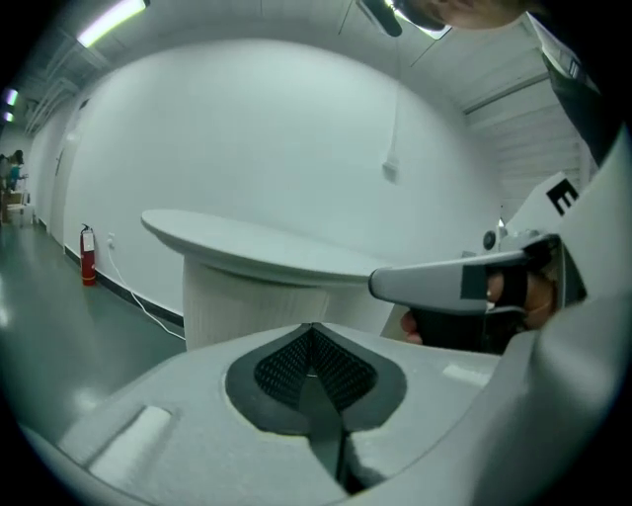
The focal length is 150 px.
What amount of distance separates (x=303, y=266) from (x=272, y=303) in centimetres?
9.4

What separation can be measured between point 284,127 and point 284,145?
0.363ft

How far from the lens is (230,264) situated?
0.457 feet

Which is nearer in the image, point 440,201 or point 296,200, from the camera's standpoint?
point 296,200

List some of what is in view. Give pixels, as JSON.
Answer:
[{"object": "red fire extinguisher", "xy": [88, 255]}]

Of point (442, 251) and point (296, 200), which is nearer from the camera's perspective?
point (296, 200)

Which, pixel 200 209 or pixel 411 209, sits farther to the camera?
pixel 411 209

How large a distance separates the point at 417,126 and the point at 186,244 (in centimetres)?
140.9

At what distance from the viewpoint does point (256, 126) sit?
625mm

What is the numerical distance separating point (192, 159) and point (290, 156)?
0.549 meters

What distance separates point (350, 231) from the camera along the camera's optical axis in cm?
80.0

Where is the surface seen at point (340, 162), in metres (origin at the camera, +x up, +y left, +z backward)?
(0.475, -0.133, -0.729)

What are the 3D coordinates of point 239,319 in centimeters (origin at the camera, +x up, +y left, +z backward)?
(-10.7, 11.8, -20.4)

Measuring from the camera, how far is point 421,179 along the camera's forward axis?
0.831 m

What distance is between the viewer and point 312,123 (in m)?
0.669

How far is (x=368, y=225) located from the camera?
814mm

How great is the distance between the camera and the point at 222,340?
0.679 feet

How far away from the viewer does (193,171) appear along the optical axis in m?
0.608
